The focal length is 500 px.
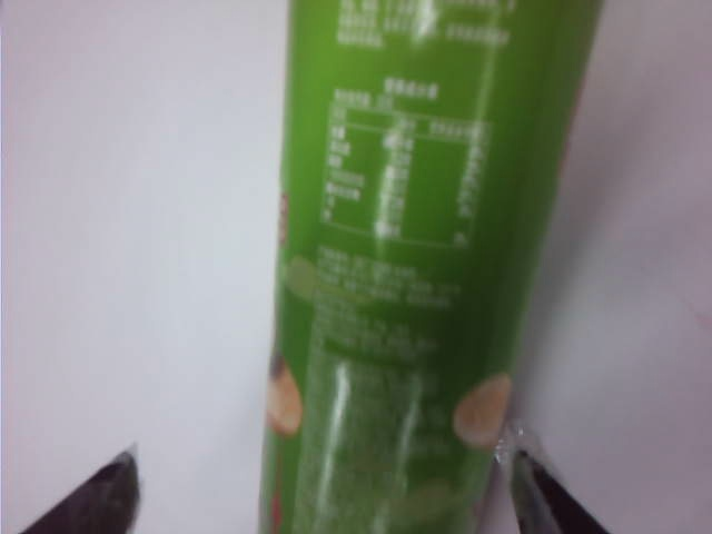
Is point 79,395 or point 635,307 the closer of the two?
point 635,307

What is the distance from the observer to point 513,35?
3.29 inches

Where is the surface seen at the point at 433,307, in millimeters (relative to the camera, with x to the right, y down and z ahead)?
(14, 8, 100)

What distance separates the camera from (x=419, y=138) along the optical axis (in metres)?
0.088

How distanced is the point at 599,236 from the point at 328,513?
0.335 ft

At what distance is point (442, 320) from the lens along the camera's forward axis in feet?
0.335

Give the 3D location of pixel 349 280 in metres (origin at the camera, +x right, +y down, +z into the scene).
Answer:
(-0.002, 0.003, 0.101)

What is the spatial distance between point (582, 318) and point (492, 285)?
0.201ft

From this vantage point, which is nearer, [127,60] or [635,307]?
[635,307]

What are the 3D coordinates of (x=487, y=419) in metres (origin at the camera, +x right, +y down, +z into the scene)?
(0.030, 0.037, 0.121)

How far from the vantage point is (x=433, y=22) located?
0.271 ft

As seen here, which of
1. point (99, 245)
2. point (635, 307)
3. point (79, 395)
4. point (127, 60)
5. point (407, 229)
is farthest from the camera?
point (79, 395)

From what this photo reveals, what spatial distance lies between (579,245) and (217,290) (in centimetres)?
14.1

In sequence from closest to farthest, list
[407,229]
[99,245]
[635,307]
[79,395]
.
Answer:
1. [407,229]
2. [635,307]
3. [99,245]
4. [79,395]

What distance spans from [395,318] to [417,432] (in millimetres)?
29

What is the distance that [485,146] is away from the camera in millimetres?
89

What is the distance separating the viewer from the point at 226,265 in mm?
206

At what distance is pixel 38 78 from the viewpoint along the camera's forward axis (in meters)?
0.224

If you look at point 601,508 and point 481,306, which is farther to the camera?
point 601,508

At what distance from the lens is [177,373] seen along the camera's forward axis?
238 mm

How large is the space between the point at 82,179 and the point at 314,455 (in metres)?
0.179

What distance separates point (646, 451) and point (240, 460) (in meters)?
0.168

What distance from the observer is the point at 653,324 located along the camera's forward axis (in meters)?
0.141
